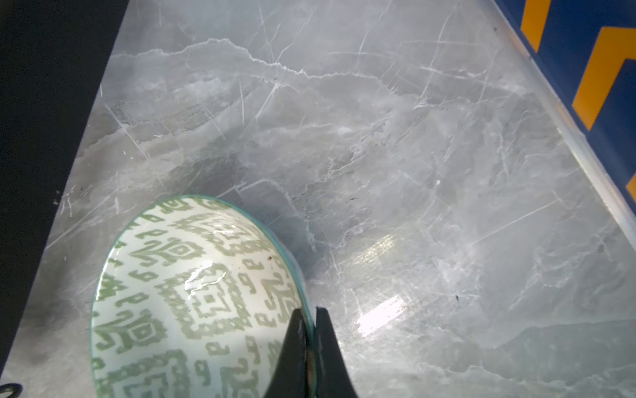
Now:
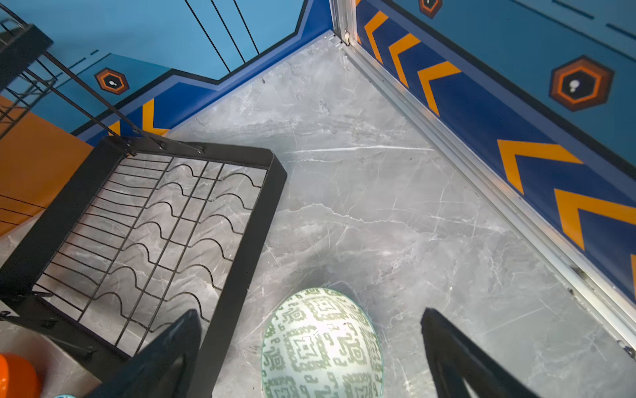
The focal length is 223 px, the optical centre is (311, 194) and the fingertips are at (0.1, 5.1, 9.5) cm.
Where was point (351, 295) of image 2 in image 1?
[281, 201]
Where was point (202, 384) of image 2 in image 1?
out of view
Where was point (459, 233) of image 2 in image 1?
[460, 96]
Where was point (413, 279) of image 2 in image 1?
[383, 171]
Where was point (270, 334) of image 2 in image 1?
[109, 293]
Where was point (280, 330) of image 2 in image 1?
[142, 280]
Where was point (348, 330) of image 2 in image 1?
[277, 269]
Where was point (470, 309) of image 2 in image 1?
[461, 211]
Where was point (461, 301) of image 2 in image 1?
[451, 200]
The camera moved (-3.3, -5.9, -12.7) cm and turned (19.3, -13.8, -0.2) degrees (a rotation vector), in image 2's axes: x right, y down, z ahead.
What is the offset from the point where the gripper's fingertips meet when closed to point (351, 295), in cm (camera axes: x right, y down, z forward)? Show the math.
Same point in image 1: (281, 201)
Lens distortion: small
Corrected for the turn = (281, 201) rotated by (-19.3, 13.8, 0.2) degrees = (335, 280)
Parallax in x = 335 - 351 = -16 px
Pixels from centre = 335 - 311 = 24 px
Depth = (focal length * move right - pixels from centre * move ahead) / parallax = (223 * (-3.3) - 24 * (-12.7)) / (-16) = (-735.9 - (-304.8)) / (-16) = -431.1 / (-16) = 26.9 cm
Right of the camera ~ 4.8 cm
Down from the camera ~ 11.3 cm
Offset = (right, down, depth) - fingertips = (4.8, 11.3, 26.9) - (0.1, 5.1, 9.5) = (4.7, 6.2, 17.4) cm
Between the fingers? no
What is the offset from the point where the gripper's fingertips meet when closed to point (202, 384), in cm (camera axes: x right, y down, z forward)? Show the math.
Same point in image 1: out of view, so can't triangulate
Estimated depth ~ 24.0 cm
Right of the camera ~ -11.8 cm
Down from the camera ~ 19.1 cm
Offset = (right, down, depth) - fingertips = (-11.8, 19.1, 24.0) - (0.1, 5.1, 9.5) = (-11.9, 14.0, 14.5) cm
Between the fingers? no
